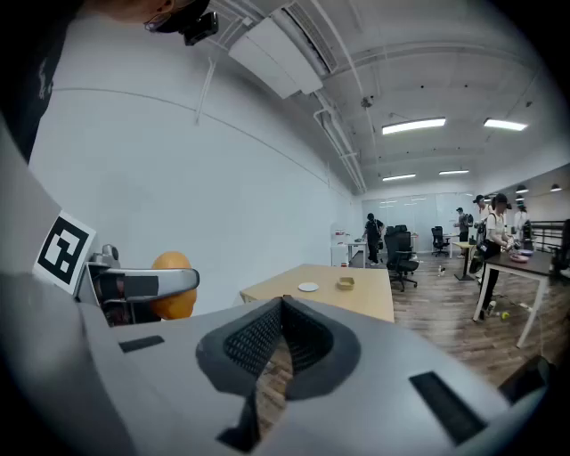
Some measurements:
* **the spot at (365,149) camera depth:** 3.4 m.
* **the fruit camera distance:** 0.1 m.
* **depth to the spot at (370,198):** 4.5 m.
